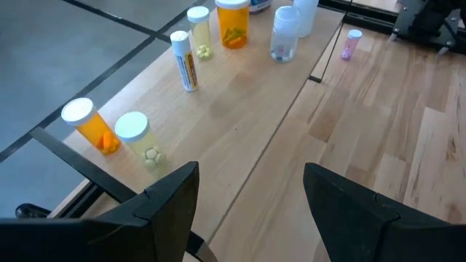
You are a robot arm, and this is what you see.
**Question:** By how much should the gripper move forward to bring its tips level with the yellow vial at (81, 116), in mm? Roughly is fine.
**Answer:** roughly 95 millimetres

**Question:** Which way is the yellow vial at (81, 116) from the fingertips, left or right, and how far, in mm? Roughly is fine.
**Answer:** 141 millimetres left

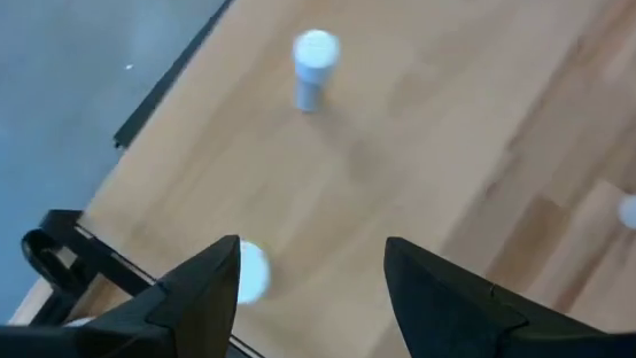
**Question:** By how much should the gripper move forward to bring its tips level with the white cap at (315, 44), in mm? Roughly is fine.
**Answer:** roughly 78 millimetres

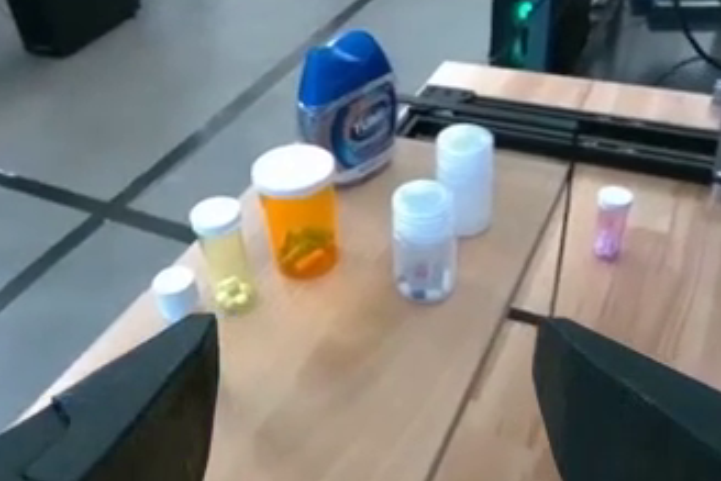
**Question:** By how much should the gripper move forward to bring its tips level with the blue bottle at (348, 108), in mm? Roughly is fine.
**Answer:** roughly 355 millimetres

